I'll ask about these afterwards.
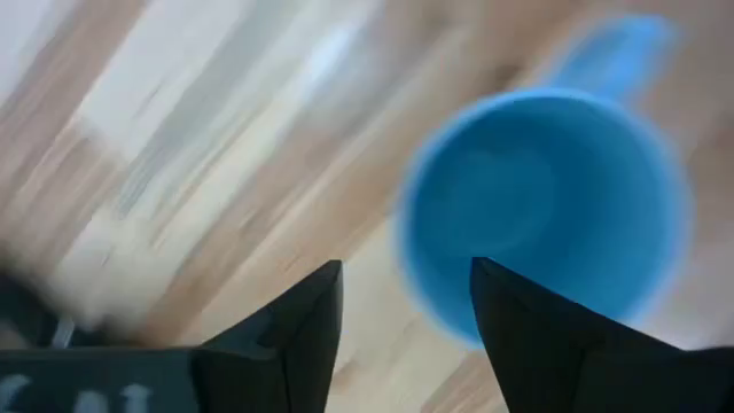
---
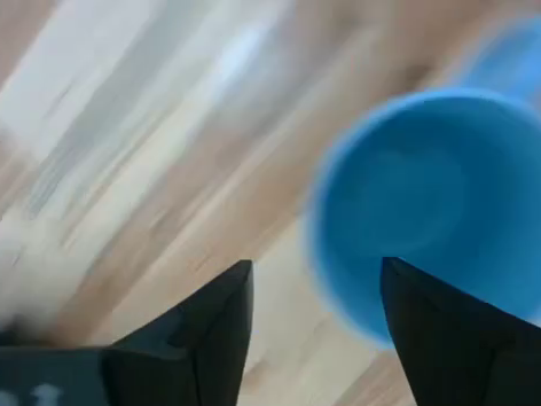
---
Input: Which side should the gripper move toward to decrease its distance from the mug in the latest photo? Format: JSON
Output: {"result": "right"}
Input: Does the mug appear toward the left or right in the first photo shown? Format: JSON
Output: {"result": "right"}
